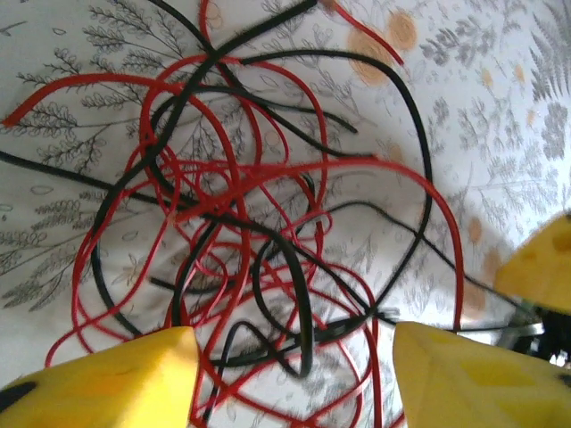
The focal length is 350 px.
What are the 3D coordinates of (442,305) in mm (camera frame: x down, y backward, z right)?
(68, -258, 115)

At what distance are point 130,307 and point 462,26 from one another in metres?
0.316

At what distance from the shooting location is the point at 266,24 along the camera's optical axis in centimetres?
18.7

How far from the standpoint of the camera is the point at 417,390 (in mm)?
78

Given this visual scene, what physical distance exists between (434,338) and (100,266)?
5.03 inches

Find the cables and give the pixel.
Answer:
(234, 175)

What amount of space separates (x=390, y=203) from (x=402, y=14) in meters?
0.136

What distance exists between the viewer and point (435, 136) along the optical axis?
0.851 feet

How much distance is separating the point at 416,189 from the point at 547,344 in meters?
0.218

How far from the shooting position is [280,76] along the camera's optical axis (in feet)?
0.627

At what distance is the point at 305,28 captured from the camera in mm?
201

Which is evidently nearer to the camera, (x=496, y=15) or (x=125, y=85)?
(x=125, y=85)

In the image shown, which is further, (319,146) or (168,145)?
(319,146)

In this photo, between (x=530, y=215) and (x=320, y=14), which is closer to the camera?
(x=320, y=14)

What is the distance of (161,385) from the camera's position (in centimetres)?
7.3

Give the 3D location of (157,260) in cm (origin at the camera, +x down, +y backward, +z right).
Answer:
(2.1, -15.6, -5.9)

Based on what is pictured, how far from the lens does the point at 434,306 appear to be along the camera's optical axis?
25.2cm

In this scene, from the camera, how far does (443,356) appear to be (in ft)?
0.233
